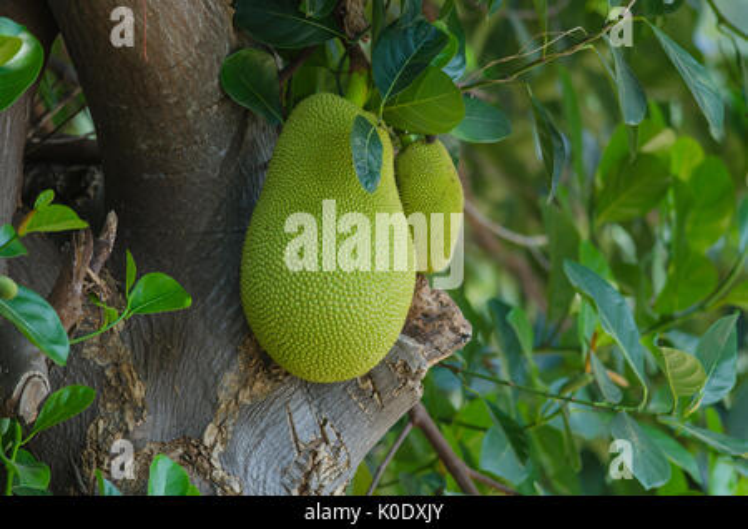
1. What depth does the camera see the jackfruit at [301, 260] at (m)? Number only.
1.486
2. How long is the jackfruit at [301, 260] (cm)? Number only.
35.0
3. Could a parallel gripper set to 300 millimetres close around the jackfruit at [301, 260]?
yes
